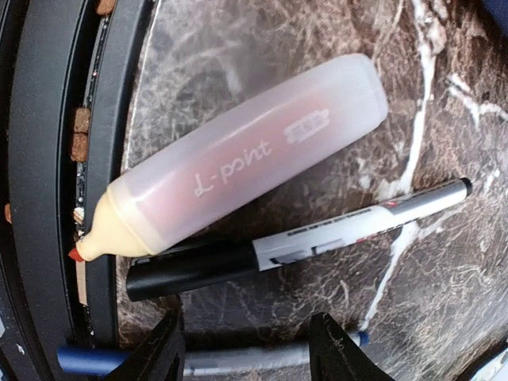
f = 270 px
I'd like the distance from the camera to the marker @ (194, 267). roughly 0.075 meters
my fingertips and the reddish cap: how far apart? roughly 0.066 meters
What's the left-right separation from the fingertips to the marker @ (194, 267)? 0.015 meters left
